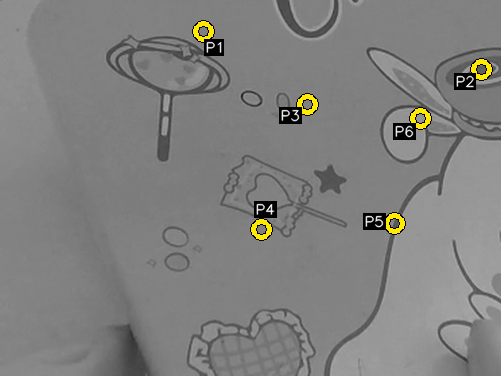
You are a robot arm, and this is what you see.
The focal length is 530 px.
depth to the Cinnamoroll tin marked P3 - 102 millimetres
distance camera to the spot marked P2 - 115 millimetres
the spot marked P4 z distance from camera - 92 millimetres
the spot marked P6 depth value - 107 millimetres
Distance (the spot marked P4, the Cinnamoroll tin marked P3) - 27 millimetres
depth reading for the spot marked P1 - 103 millimetres
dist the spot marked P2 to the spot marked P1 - 63 millimetres
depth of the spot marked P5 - 97 millimetres
